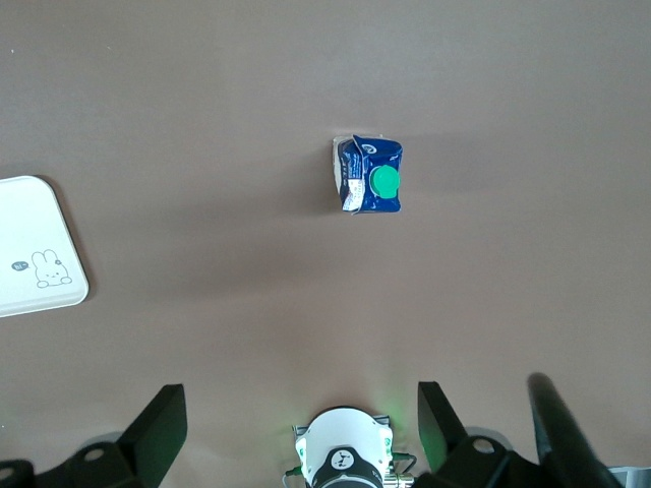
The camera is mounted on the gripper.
Query: Is the gap between the camera and the spot at pixel x=314, y=312 smaller than 20 inches? True or false?
Result: False
Query: Is the gap between the camera and the spot at pixel x=122, y=132 smaller than 10 inches? True or false?
Result: False
Query: Is the gap between the camera and the spot at pixel x=281, y=334 smaller than 40 inches? True or false?
Result: True
Query: Is the gap between the camera and the spot at pixel x=61, y=413 smaller than 57 inches? True or false?
Result: True
Query: Is the gap between the camera and the spot at pixel x=362, y=216 smaller than 16 inches? True or false?
Result: False
Query: Is the gap between the camera and the spot at pixel x=26, y=234 smaller than 10 inches? True or false?
Result: False
